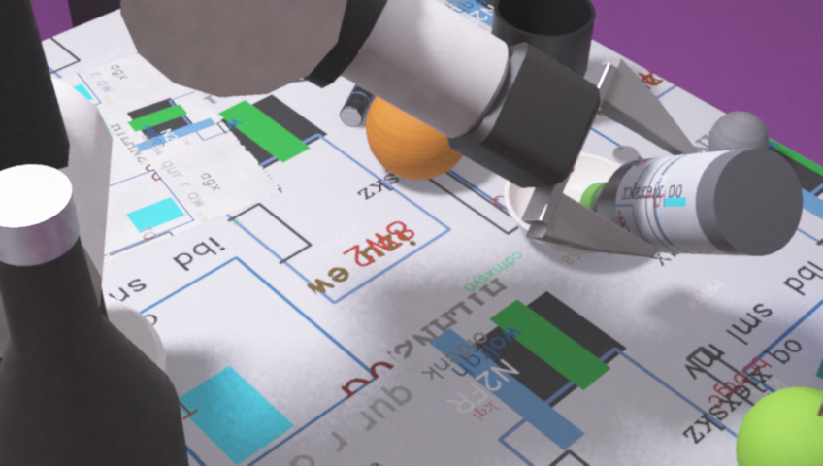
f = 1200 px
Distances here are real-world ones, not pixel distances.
The Euclidean distance from the spot at pixel [281, 190] to the spot at pixel [5, 423] measures 43.1 cm.
As for the bottle @ [705, 202] and the ball @ [739, 133], the farther away is the ball.
The estimated depth of the spot at pixel [682, 75] from the camera is 239.4 cm.
Going straight from the spot at pixel [55, 223] to the bottle @ [705, 202] covers 32.6 cm.
Between the spot at pixel [538, 250] and the spot at pixel [55, 223], the object deeper in the scene is the spot at pixel [538, 250].
